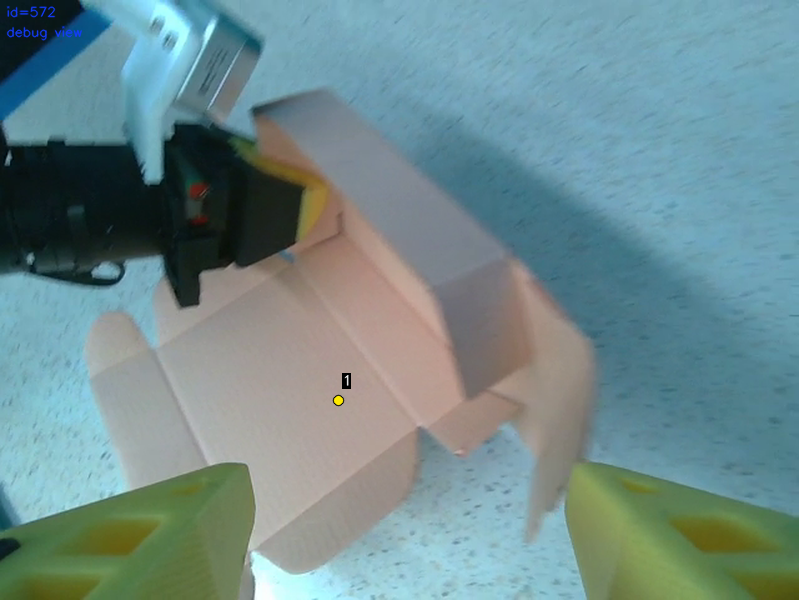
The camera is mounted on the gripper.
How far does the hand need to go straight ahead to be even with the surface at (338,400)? 14.2cm
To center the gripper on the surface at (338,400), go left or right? left
